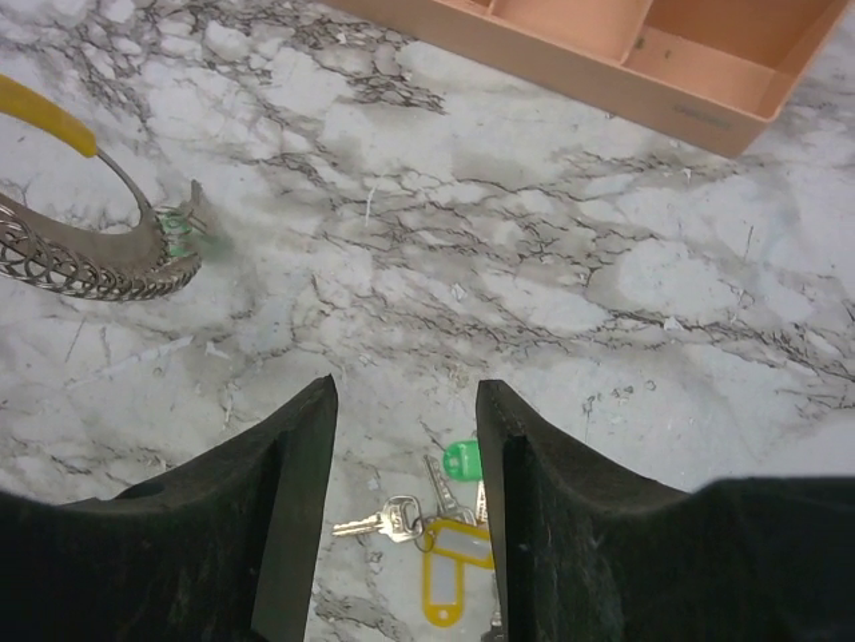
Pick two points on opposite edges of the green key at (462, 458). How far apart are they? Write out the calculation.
True span ≈ 2.2 cm
Edge pixels: (462, 442), (462, 480)
Span in the image = 480 − 442 = 38 px
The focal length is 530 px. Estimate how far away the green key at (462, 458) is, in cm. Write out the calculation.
Depth = focal length × true span ÷ span in the image = 530 × 2.2 ÷ 38 = 30.7 cm
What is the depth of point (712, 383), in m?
0.290
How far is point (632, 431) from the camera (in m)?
0.291
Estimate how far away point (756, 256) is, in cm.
29.6
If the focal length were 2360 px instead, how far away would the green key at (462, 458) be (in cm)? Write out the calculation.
Depth = focal length × true span ÷ span in the image = 2360 × 2.2 ÷ 38 = 136.6 cm
